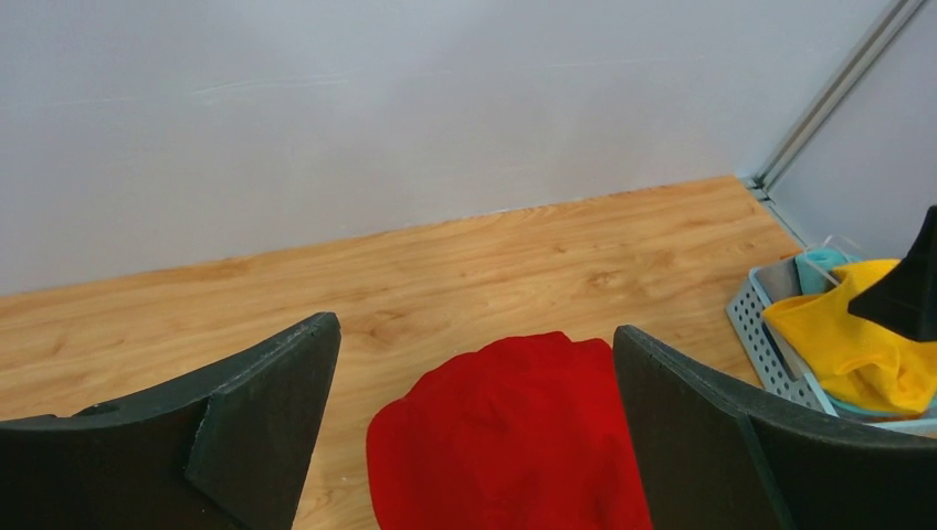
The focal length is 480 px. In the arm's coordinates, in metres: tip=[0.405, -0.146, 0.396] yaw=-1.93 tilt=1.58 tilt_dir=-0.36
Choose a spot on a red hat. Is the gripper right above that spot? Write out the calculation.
Red hat: pixel (498, 446)
Spot straight below the gripper: (441, 504)
Error right in the picture ≈ 0.031 m
Error up in the picture ≈ 0.021 m
Picture right, in the arm's axes = (cos(yaw), sin(yaw)) = (cos(-1.93), sin(-1.93)) = (-0.352, -0.936)
Picture up, in the arm's axes = (-sin(yaw), cos(yaw)) = (0.936, -0.352)
Move = error right × picture right + error up × picture up = 0.031 × (-0.352, -0.936) + 0.021 × (0.936, -0.352) = (0.009, -0.036) m
Target = tip + move = (0.405, -0.146) + (0.009, -0.036) = (0.414, -0.182) m
Distance to move = √(0.009² + (-0.036)²) = 0.037 m
Lined up (within 0.02 m)? 0.037 ≥ 0.02, so no
